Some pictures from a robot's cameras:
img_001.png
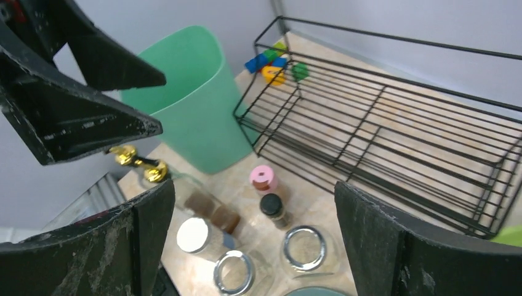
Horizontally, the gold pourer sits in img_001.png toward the left.
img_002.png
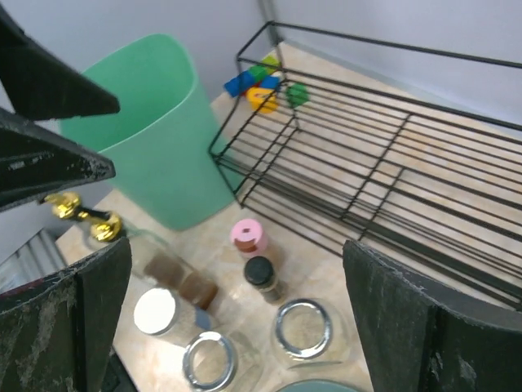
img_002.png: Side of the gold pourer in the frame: left.
